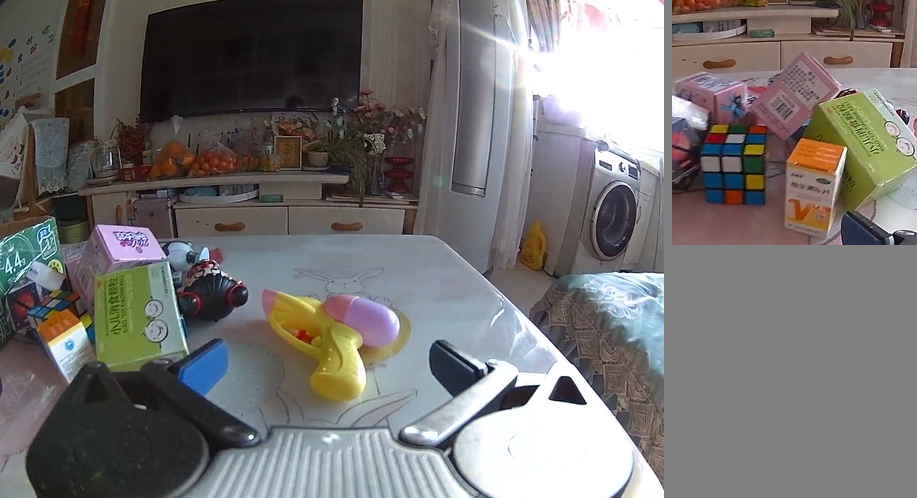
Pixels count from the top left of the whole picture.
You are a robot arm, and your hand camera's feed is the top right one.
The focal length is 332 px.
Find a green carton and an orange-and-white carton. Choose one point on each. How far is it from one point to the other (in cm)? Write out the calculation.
Green carton: pixel (869, 149), depth ≈ 22.8 cm
Orange-and-white carton: pixel (813, 194), depth ≈ 21.2 cm
Difference across the image ≈ 5.2 cm
Depth difference = 22.8 - 21.2 = 1.6 cm
Total distance = √(difference across the image² + depth difference²) = √(5.2² + 1.6²) = 5.4 cm
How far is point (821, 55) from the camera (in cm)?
135.7
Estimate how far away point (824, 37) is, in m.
1.330
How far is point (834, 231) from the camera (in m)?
0.231
